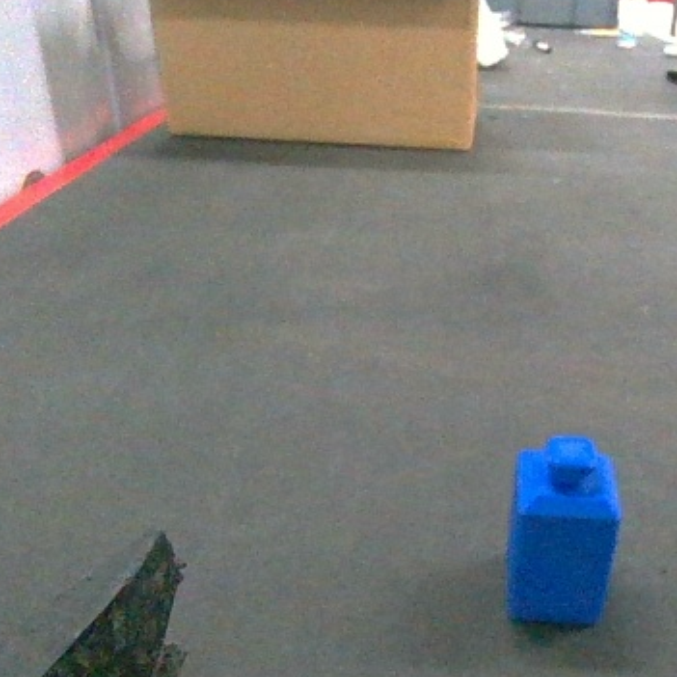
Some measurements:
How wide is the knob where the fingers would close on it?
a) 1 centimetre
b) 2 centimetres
b
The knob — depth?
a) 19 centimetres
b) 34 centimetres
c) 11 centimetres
b
